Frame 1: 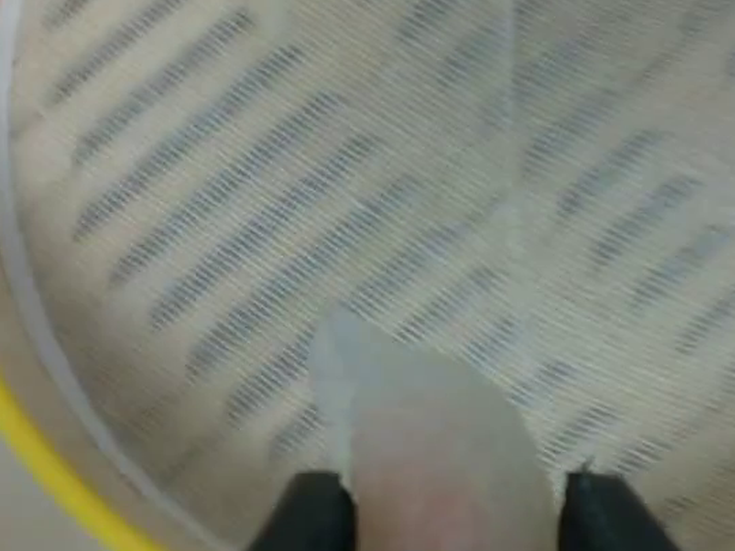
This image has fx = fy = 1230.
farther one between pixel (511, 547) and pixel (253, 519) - pixel (253, 519)
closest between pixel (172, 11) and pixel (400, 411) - pixel (400, 411)
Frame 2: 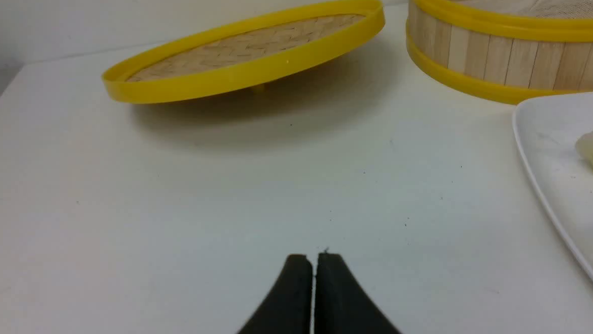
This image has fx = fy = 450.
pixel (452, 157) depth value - 35cm
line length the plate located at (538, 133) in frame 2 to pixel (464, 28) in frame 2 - 10cm
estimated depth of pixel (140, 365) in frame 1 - 27cm
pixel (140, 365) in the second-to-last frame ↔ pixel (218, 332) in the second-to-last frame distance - 2cm
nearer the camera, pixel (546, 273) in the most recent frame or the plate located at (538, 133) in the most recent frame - pixel (546, 273) in the most recent frame
